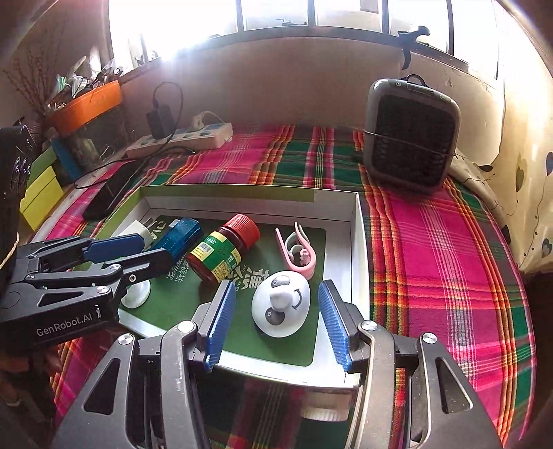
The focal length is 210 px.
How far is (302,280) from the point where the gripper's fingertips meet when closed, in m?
0.018

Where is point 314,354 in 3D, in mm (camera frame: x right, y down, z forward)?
(25, 79, 119)

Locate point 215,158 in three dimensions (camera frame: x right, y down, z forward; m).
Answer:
(-0.095, -0.117, 0.316)

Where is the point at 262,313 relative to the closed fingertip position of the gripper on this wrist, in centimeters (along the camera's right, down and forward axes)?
(-0.9, 1.5, -0.3)

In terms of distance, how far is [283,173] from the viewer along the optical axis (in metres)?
0.268

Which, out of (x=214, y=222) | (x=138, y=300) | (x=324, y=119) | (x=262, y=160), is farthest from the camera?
(x=324, y=119)

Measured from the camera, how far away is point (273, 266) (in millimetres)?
168

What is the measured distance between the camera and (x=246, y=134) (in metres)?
0.384

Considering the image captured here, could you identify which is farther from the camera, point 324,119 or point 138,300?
point 324,119

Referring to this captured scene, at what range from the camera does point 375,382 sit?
48 mm

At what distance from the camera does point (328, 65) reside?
0.294 m

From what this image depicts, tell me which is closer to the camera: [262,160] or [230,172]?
[230,172]

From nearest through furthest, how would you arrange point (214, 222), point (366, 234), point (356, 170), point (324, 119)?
point (366, 234) → point (214, 222) → point (356, 170) → point (324, 119)

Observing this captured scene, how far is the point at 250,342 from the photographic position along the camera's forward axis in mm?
127

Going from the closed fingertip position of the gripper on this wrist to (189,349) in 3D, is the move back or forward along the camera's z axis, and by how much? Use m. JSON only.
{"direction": "back", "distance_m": 0.063}

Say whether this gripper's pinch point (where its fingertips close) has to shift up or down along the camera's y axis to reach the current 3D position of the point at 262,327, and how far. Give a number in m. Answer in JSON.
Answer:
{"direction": "down", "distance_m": 0.024}

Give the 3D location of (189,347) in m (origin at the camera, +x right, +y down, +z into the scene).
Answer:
(-0.032, 0.044, 0.067)

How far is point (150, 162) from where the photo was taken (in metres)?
0.349

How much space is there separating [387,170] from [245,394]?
0.266 metres

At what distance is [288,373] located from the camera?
111 mm

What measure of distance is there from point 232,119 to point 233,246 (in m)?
0.376

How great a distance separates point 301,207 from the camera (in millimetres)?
191

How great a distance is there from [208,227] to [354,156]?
231 millimetres

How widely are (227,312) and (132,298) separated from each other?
11.1cm

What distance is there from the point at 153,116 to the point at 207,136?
0.476ft

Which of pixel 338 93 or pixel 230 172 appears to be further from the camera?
pixel 338 93

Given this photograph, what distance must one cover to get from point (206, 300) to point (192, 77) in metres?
0.470
